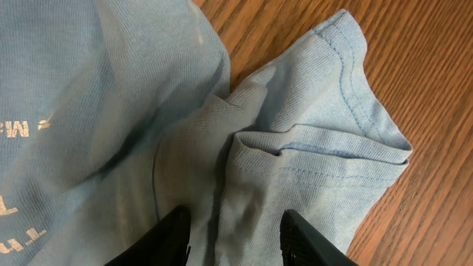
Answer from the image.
How far do I need to slide sideways to line up with the pale blue cloth seen at column 119, row 106 in cm? Return JSON. Positive means left.
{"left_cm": 4.4}
Along the approach direction, how far is the pale blue cloth seen at column 119, row 106 past the fingertips in cm? Return JSON.
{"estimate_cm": 1.5}
which way in the cam pic up or down so the jaws face the pale blue cloth seen at column 119, row 106
Return JSON.
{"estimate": "up"}
